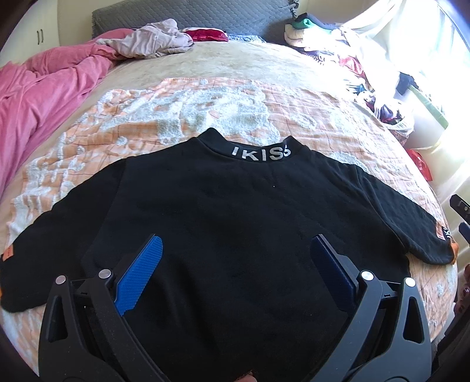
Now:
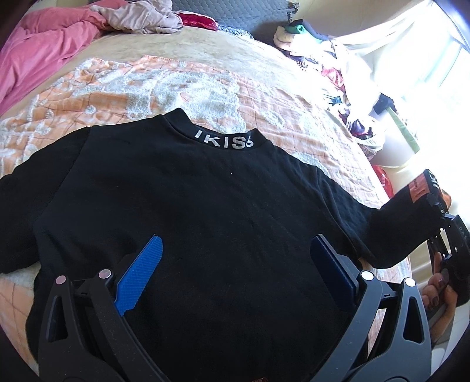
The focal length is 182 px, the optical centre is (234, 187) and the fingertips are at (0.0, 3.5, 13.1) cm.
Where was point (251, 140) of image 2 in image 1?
[288, 148]
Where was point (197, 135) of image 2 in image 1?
[234, 152]
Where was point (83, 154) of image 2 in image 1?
[123, 185]
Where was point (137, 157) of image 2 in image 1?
[179, 183]
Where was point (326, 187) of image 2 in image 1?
[367, 185]
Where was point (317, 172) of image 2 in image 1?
[357, 171]
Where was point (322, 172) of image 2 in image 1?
[361, 169]
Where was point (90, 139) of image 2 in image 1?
[127, 170]
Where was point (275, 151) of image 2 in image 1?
[312, 156]
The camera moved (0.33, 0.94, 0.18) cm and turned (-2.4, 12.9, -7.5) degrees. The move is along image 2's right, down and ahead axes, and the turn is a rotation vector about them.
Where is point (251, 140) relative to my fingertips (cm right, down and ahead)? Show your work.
Match in image 1: (288, 148)
Lens distortion: small
Without the rotation = (288, 148) rotated by (2.4, -12.9, 7.5) degrees = (251, 146)
Shift in y = 146 - 140 = 6 px, too small to triangulate
Estimated depth ≈ 27.7 cm
Right of the camera ≈ 2.6 cm
Down from the camera ≈ -7.4 cm
From the fingertips = (right, down, depth) - fingertips = (2.6, -7.4, 27.7) - (0.0, 3.5, 13.1) = (2.6, -10.9, 14.6) cm
Is that point where the fingertips would close? no
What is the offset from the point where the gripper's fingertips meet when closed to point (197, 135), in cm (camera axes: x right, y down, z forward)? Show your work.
Match in image 1: (234, 152)
Lens distortion: small
Without the rotation = (234, 152) rotated by (2.4, -12.9, 7.5) degrees = (198, 141)
Shift in y = 141 - 135 = 6 px, too small to triangulate
Estimated depth ≈ 23.7 cm
Right of the camera ≈ -5.0 cm
Down from the camera ≈ -7.0 cm
From the fingertips = (right, down, depth) - fingertips = (-5.0, -7.0, 23.7) - (0.0, 3.5, 13.1) = (-5.0, -10.5, 10.6) cm
Is that point where the fingertips would close? no
